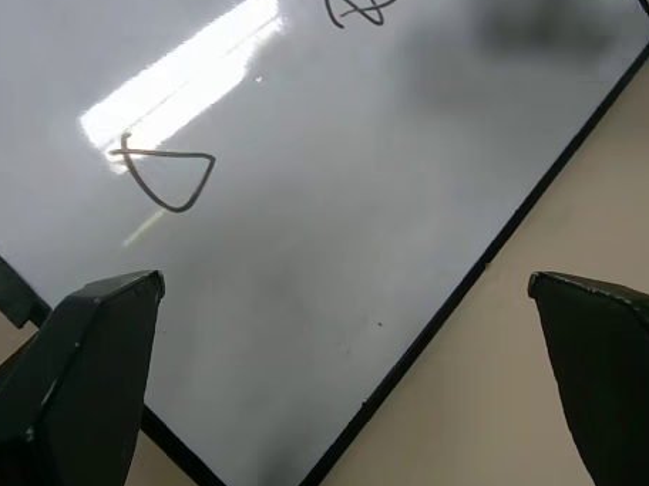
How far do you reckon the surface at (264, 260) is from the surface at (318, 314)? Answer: 0.02m
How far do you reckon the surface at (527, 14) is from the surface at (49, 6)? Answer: 0.17m
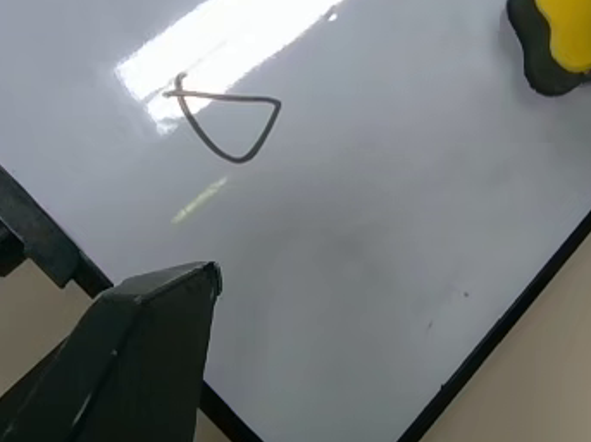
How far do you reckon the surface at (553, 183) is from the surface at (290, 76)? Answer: 0.08m
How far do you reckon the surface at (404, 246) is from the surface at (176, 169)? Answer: 0.06m
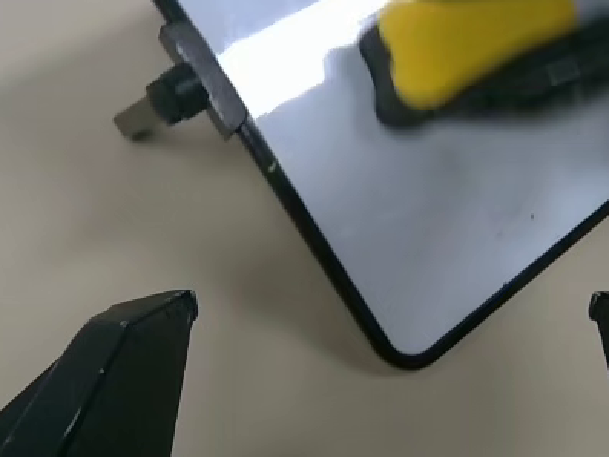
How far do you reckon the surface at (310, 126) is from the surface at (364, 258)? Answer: 0.03m
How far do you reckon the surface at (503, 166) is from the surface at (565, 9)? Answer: 0.04m
